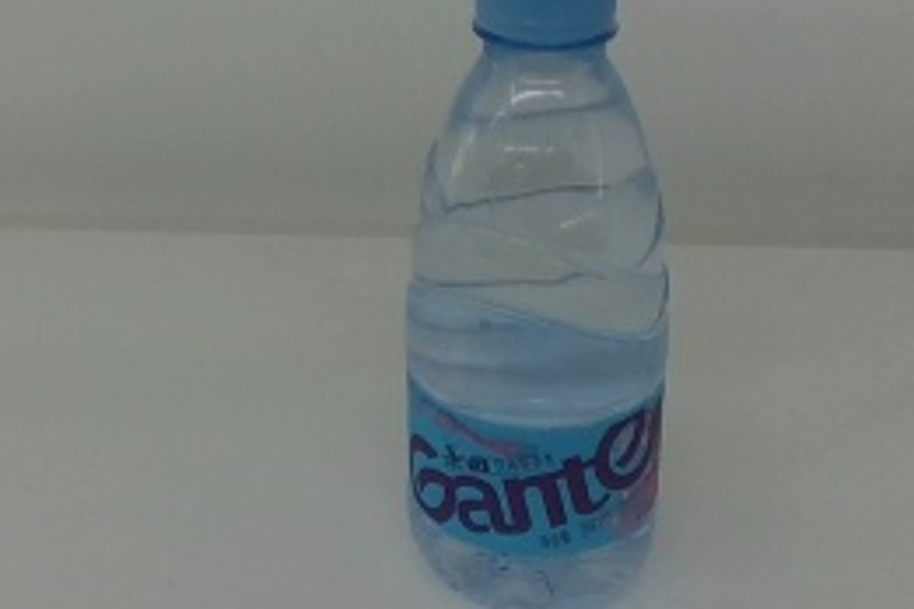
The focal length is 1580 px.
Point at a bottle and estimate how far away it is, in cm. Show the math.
Location: (548, 281)
Endpoints: (411, 280), (667, 280)
Size in the image = 667 − 411 = 256 px
Actual size ≈ 5.9 cm
Distance from the camera = focal length × actual size ÷ size in the image = 1580 × 5.9 ÷ 256 = 36.4 cm
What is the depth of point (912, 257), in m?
0.58
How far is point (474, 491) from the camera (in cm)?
37.4
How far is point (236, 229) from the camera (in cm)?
66.9
